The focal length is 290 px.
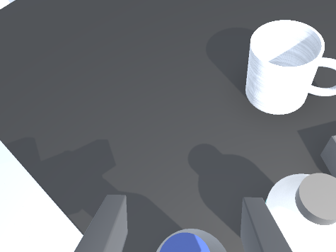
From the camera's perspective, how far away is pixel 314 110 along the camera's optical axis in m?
0.36

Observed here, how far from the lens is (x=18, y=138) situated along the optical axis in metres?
0.41

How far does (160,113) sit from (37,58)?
251mm

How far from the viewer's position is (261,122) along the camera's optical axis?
0.36m

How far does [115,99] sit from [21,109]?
14.3 centimetres

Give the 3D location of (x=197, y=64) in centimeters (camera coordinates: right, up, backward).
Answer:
(4.3, 9.3, -43.4)

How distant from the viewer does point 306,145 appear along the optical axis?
0.34m

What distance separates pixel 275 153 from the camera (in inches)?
13.43

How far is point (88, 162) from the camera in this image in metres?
0.37

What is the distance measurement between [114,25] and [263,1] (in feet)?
0.86

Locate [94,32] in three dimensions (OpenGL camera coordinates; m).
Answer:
(-0.128, 0.163, -0.509)

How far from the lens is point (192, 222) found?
1.034ft

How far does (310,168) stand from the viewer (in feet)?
1.07

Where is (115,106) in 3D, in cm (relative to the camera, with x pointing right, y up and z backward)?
(-7.4, 2.9, -41.5)

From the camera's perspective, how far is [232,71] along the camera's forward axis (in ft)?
1.37

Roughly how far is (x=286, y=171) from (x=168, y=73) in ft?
0.69
